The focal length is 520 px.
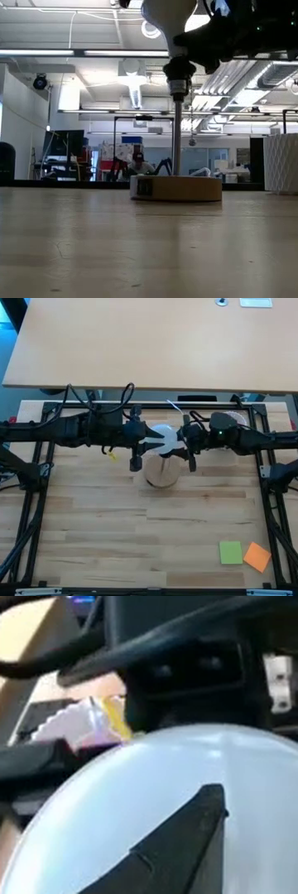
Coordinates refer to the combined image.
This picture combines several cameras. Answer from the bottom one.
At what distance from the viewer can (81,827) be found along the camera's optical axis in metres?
0.13

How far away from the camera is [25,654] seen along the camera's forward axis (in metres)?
0.92

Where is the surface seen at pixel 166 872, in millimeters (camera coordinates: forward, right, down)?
(69, 3, 16)

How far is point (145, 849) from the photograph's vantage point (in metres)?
0.08

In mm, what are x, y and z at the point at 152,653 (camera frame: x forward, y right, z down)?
(174, 2, -31)

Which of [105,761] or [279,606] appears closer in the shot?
[105,761]

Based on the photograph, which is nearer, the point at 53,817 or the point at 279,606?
the point at 53,817

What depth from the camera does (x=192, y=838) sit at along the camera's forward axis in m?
0.08

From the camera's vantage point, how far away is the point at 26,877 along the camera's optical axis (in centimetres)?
12.7

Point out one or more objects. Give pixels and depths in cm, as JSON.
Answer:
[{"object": "globe", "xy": [79, 861], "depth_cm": 12.4}]

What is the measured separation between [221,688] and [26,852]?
0.10m

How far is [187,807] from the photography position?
0.302ft

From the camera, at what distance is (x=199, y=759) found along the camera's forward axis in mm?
134

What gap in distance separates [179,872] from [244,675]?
0.446ft

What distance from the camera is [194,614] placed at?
0.17 metres

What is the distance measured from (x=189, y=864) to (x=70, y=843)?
6.2 centimetres

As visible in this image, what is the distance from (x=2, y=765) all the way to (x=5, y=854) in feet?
1.28
